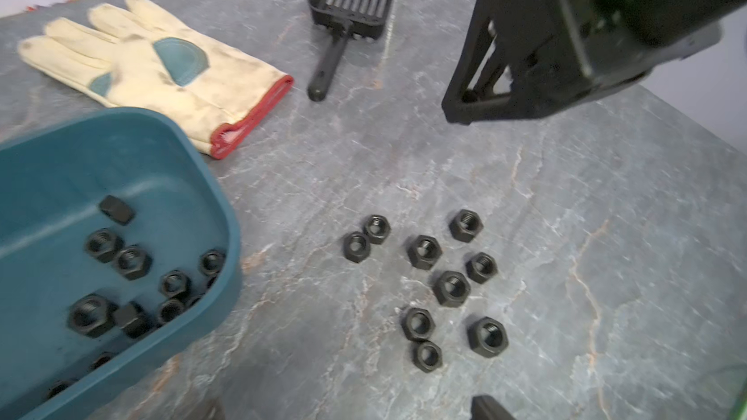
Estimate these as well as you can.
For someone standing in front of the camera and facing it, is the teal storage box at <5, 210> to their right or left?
right
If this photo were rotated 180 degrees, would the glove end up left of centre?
no
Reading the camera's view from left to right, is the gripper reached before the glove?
no
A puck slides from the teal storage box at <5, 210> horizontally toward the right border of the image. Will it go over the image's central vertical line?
yes
